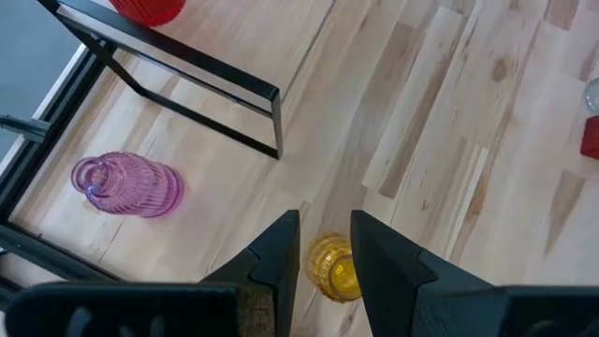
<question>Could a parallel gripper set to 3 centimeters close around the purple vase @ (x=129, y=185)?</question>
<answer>No.</answer>
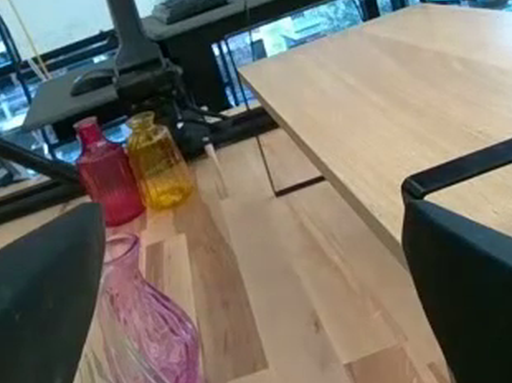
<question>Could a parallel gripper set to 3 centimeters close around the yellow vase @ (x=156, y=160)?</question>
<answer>No.</answer>
